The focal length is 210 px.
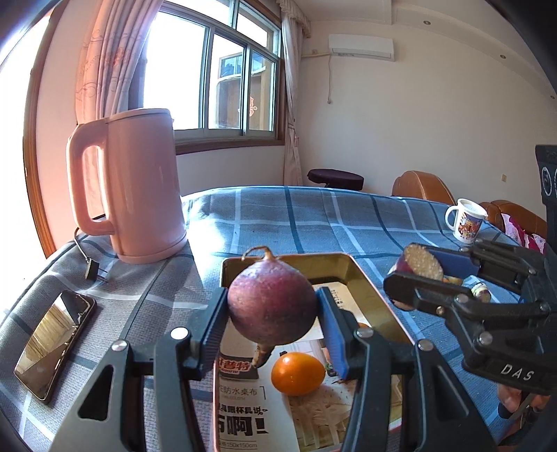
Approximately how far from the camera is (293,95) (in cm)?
199.7

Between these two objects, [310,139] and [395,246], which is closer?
[395,246]

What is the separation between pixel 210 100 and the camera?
1.294m

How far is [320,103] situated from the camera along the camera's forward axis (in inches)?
86.07

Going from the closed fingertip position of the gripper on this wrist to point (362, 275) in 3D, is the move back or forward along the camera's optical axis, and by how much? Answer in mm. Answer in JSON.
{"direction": "forward", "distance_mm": 80}

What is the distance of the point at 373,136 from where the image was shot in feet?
6.847

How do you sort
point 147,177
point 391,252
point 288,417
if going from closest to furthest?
point 288,417 < point 147,177 < point 391,252

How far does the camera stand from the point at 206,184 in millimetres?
1395

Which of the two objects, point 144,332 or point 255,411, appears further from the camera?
point 144,332

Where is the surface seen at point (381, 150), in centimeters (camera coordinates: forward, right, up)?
(210.9, 128.2, 102.3)

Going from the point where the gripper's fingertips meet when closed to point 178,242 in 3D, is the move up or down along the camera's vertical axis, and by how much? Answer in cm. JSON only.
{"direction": "up", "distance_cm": 2.7}

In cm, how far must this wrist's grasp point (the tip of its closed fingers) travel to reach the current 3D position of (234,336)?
8.6

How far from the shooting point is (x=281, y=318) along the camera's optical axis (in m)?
0.093

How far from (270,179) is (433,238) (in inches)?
78.60

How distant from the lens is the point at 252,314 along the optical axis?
0.094 m

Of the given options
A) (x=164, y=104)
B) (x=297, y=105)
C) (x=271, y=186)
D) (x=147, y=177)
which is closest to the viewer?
(x=147, y=177)

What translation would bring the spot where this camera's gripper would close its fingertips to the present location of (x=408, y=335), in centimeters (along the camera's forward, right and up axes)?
(0.1, 10.9, -4.4)

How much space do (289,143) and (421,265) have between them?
8.092ft

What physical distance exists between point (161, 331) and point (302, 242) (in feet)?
0.853

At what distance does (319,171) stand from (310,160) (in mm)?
468

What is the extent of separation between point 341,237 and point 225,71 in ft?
5.647

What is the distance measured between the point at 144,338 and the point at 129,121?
0.263 m

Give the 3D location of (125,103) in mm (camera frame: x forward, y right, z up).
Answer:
(661, -685, 627)

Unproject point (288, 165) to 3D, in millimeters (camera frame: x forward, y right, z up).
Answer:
(2406, 190, 856)

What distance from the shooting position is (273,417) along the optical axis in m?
0.114

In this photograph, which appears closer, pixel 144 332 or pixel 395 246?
pixel 144 332

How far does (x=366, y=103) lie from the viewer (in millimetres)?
1951
